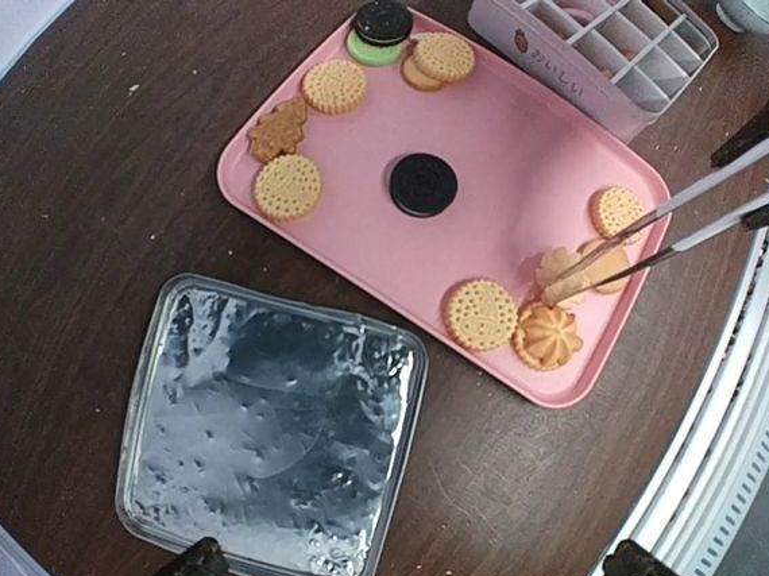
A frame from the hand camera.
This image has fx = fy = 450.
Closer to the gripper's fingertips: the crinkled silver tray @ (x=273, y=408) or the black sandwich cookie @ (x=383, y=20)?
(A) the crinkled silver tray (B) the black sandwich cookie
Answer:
A
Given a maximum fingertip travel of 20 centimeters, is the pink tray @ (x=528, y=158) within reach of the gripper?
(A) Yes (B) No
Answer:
B
